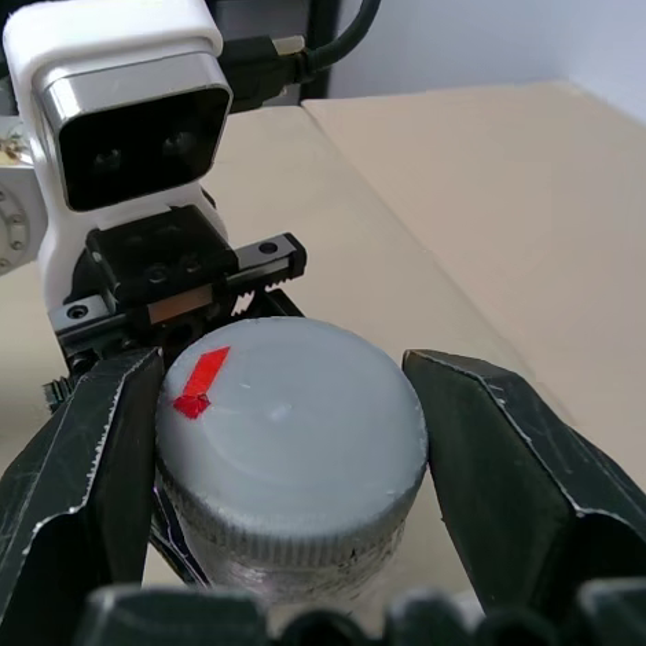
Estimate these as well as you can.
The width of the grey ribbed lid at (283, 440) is 4.3 cm.
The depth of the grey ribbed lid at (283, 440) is 8.6 cm.
